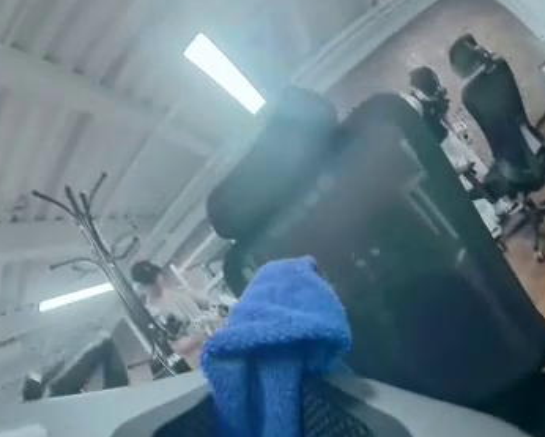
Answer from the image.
Need depth of the point at (284, 180) from the camera. Use mm. Return JSON. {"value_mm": 439}
At which pixel can you see any backrest, and how far away, in mm? Return JSON. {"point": [422, 243], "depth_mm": 306}
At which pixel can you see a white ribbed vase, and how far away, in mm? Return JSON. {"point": null, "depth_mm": null}
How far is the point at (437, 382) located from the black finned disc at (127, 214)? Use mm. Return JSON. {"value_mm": null}
